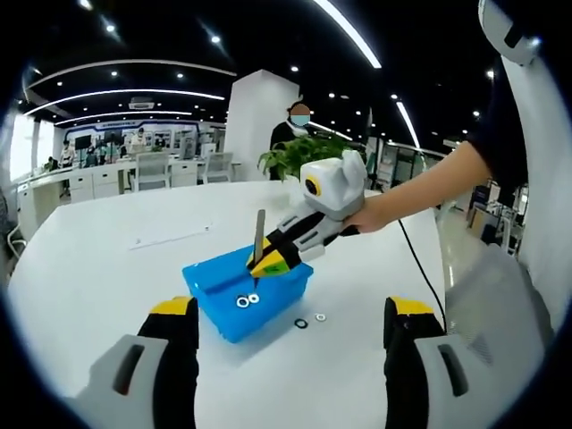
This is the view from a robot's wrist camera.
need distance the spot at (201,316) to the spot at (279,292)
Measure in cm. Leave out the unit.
11.8
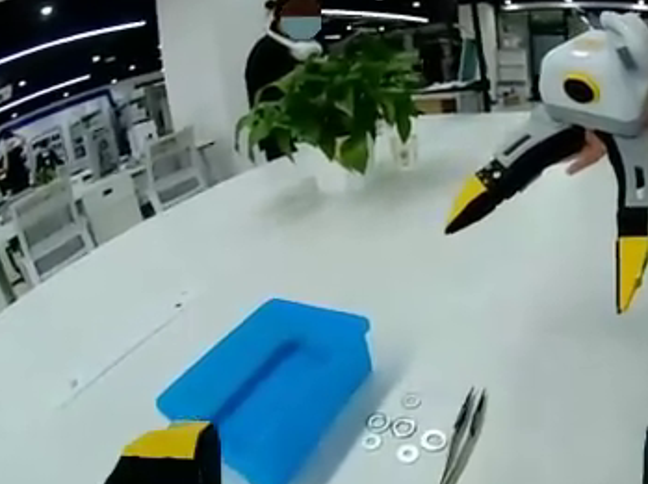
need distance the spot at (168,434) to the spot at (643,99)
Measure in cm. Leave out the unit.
30.1
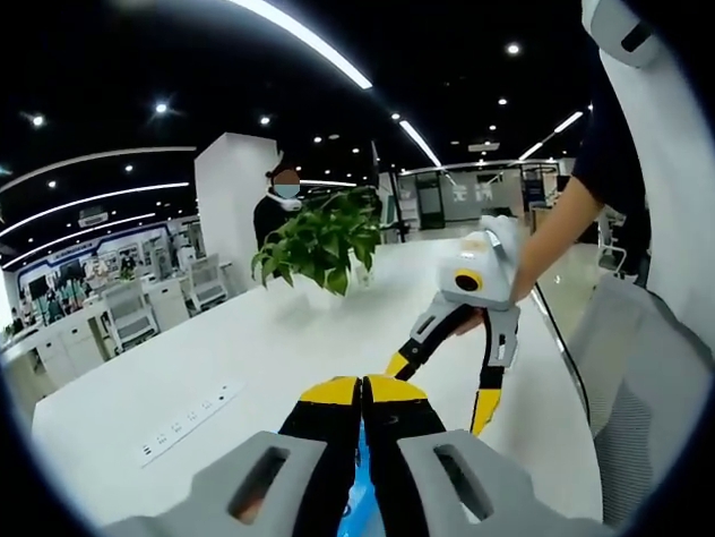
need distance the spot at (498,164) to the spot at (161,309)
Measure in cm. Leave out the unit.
677.3
